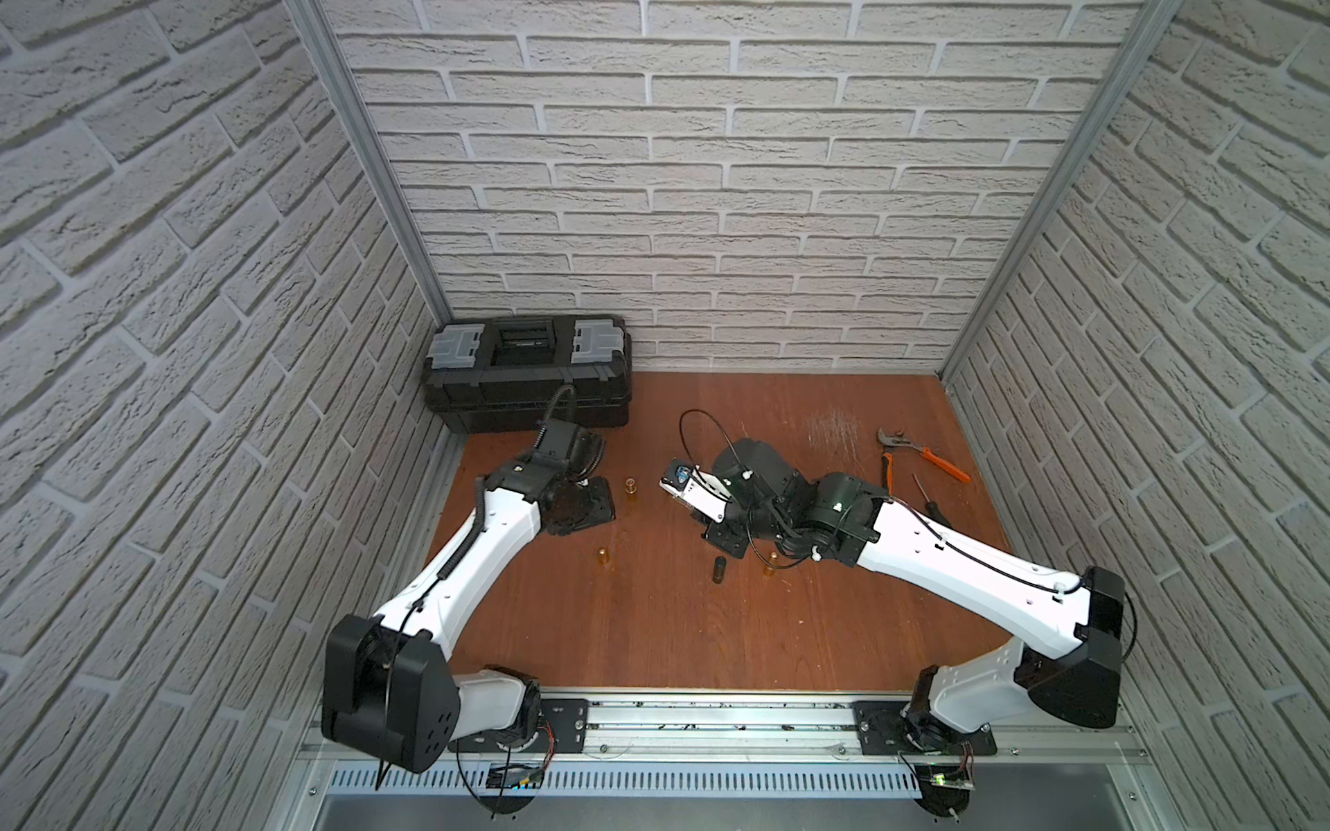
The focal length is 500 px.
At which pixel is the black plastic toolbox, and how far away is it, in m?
(499, 372), 0.990 m
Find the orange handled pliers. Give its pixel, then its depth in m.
(896, 441), 1.087 m
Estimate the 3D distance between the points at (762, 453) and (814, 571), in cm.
48.9
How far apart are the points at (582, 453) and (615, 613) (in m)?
0.346
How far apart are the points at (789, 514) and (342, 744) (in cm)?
44.6
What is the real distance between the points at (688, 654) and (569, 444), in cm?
42.5
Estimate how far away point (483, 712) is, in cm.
56.4
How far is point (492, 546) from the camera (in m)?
0.503
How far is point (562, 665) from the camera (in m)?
0.816
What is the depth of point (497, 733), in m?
0.692
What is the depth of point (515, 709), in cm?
63.4
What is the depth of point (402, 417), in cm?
98.7
